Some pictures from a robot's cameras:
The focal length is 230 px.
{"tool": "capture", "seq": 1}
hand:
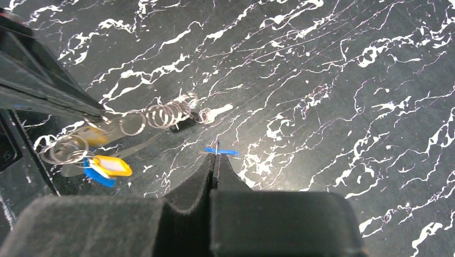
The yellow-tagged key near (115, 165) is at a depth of 19.2 cm.
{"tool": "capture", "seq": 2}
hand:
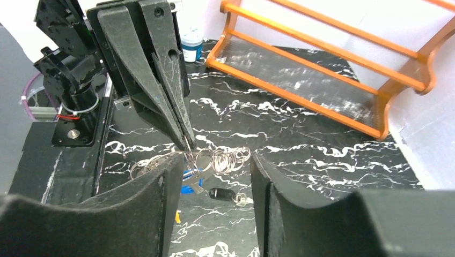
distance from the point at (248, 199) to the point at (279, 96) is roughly 29.8 cm
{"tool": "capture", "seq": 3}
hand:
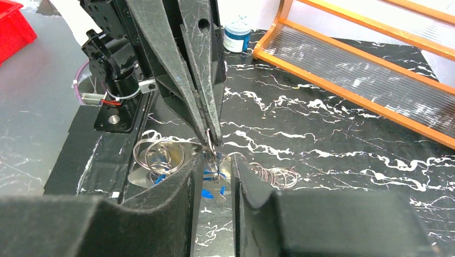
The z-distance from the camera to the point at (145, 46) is 16.8 cm.
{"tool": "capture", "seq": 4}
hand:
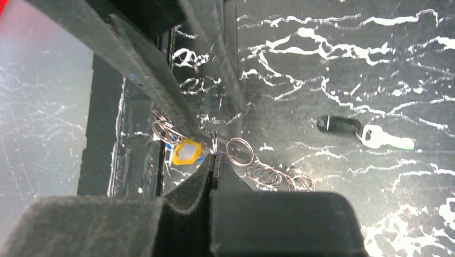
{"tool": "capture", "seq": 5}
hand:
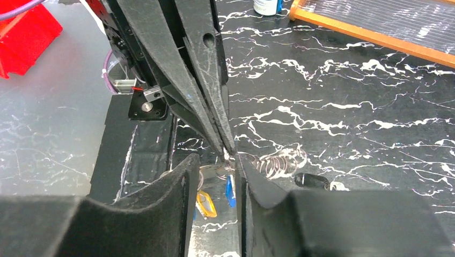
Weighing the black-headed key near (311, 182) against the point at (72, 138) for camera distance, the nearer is the black-headed key near (311, 182).
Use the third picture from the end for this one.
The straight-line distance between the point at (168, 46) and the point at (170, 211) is 11.6 cm.
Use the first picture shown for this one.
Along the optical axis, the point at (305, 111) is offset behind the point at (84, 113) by 19.0 cm.
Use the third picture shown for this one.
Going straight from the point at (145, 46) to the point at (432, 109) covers 64.3 cm.
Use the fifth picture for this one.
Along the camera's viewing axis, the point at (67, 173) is 37.7 cm out.
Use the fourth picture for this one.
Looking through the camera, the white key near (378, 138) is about 26.1 cm away.
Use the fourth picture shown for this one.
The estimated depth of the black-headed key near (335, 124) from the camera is 27.2 cm.
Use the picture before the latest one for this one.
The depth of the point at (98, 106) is 34.2 cm.
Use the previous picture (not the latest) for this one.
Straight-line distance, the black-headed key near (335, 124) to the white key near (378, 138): 4.7 cm.
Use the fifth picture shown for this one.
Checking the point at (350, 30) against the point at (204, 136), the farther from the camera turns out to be the point at (350, 30).
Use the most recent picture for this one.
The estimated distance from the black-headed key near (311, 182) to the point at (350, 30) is 30.5 cm.
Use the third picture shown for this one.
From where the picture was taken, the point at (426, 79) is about 57.1 cm away.
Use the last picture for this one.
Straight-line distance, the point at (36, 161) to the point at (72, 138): 6.8 cm.
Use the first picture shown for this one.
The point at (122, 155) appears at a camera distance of 35.5 cm.
